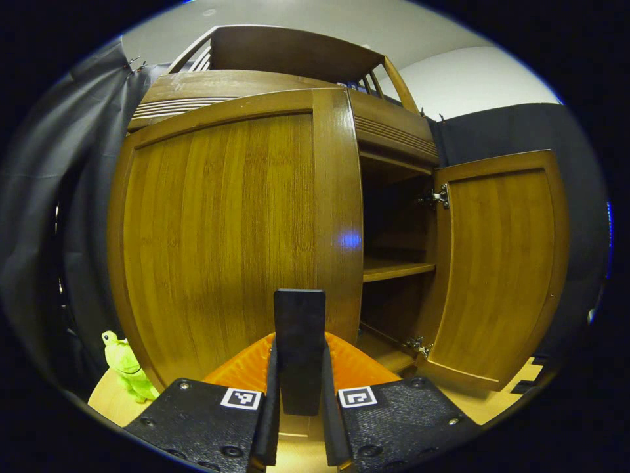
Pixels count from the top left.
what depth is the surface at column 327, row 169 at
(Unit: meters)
0.137

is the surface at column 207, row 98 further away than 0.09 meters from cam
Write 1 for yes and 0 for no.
1

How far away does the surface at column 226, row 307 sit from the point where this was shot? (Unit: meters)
0.138

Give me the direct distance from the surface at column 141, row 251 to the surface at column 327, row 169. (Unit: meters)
0.180

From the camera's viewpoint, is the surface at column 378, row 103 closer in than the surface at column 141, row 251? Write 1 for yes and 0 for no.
0

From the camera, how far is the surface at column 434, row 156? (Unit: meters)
0.356

